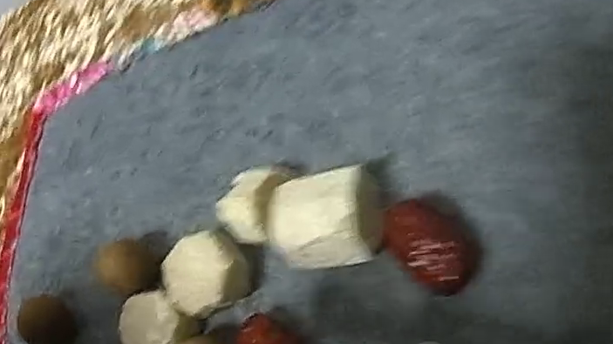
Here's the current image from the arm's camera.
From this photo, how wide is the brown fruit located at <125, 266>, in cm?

The brown fruit located at <125, 266> has a width of 2.2 cm.

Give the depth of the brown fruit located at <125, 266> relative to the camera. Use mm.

From the lens, the brown fruit located at <125, 266> is about 183 mm away.

